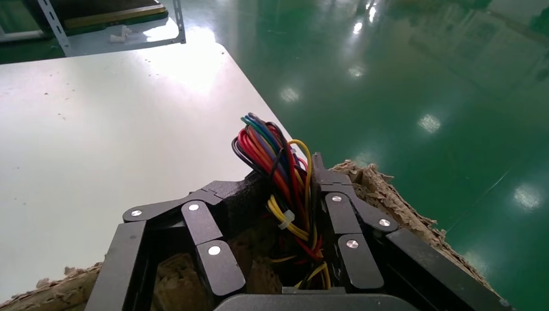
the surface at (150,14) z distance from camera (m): 1.4
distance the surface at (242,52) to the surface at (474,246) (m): 1.9
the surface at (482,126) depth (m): 1.8
